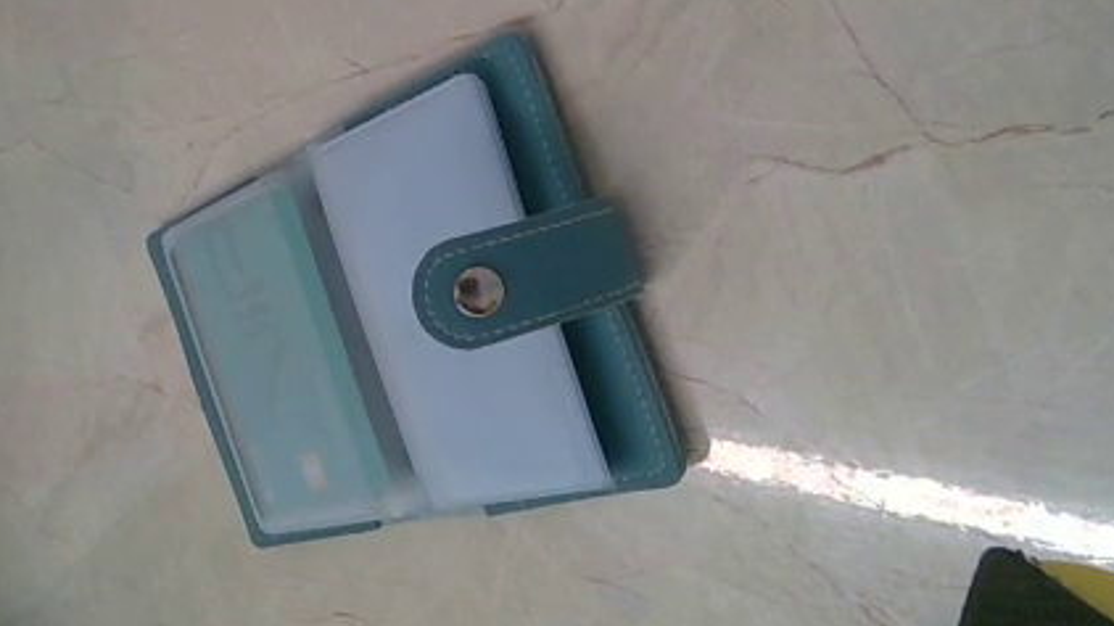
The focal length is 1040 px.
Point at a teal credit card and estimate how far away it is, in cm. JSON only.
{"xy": [238, 260], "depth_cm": 29.2}
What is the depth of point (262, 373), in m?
0.29
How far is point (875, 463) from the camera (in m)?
0.20
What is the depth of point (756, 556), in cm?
22.0
